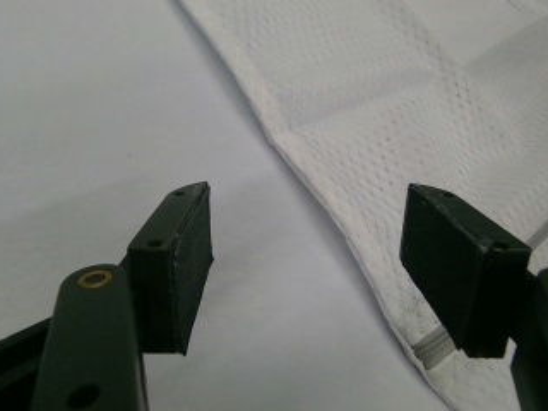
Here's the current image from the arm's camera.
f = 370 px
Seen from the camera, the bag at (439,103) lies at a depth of 22.2cm.
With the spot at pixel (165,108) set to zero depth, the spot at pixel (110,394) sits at -12.1cm.
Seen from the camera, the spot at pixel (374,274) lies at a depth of 15.9cm.
